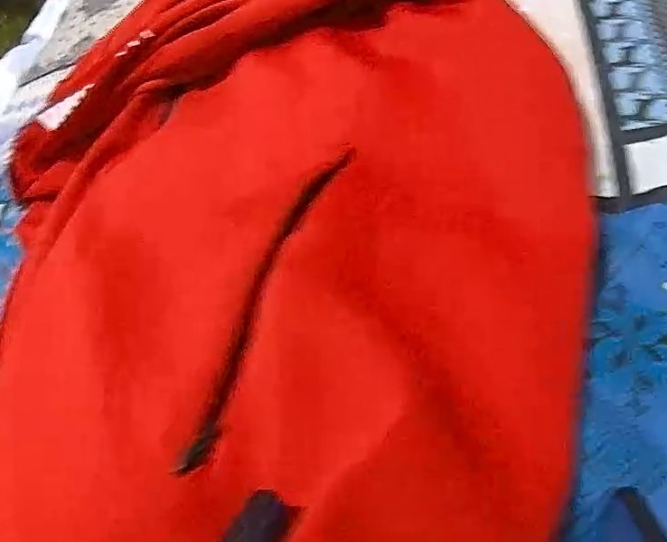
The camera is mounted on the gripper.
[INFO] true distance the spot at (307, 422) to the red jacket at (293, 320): 3.1 cm
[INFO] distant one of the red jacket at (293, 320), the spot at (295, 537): The red jacket at (293, 320)
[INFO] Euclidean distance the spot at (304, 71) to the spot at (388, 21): 5.3 cm
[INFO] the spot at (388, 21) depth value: 27.9 cm
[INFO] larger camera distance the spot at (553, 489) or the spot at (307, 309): The spot at (307, 309)
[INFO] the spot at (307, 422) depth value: 12.8 cm
